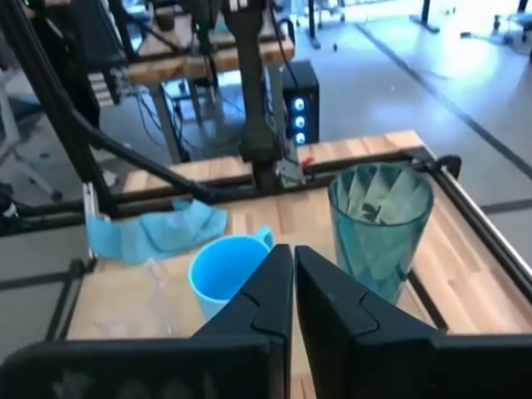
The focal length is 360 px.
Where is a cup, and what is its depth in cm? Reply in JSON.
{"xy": [380, 194], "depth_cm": 34.9}
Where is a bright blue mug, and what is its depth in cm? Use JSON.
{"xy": [225, 264], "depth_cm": 38.4}
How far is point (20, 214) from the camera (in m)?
0.815
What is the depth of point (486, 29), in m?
3.775
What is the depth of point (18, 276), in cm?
187.3
